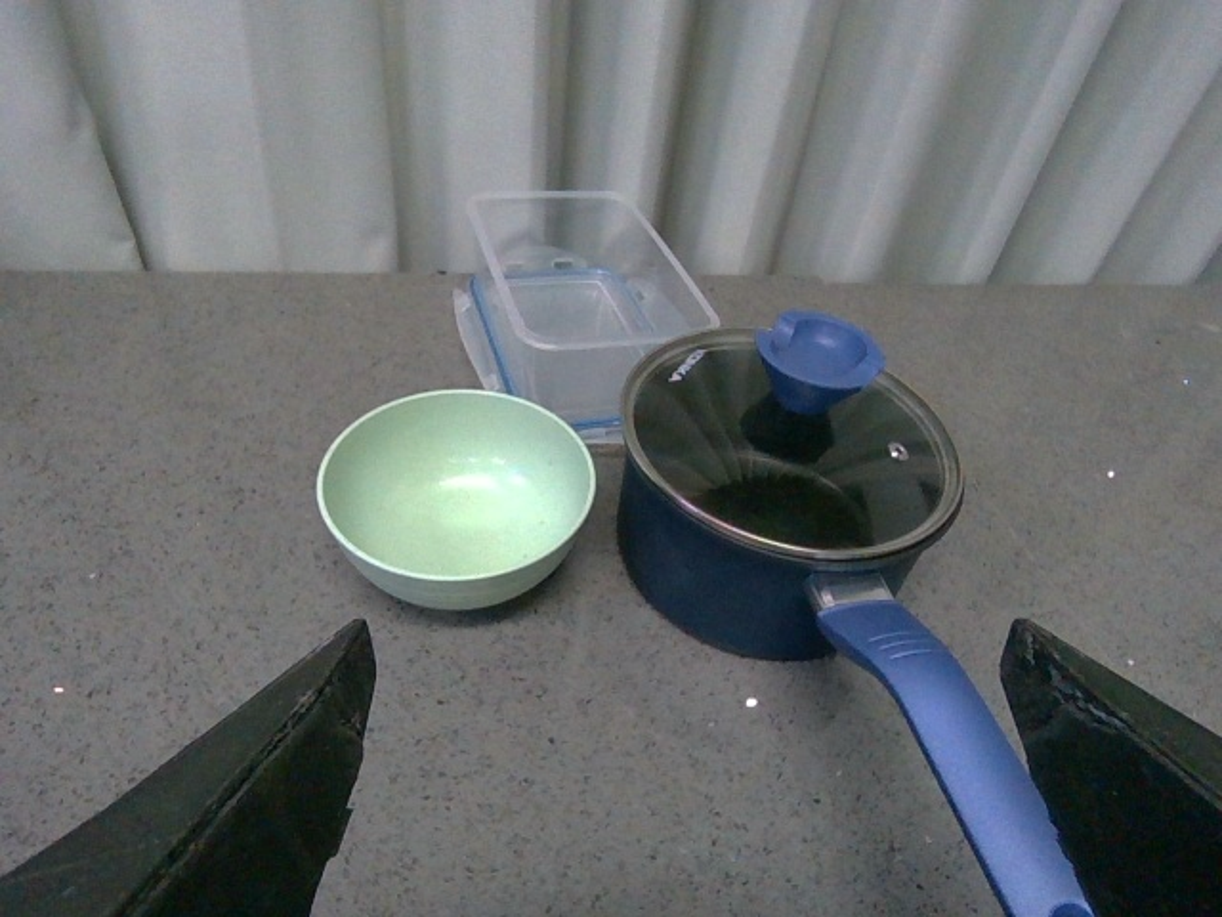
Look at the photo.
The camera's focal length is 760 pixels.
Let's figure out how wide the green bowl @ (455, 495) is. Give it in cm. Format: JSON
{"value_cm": 13}
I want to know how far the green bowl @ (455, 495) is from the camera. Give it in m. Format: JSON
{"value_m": 0.43}
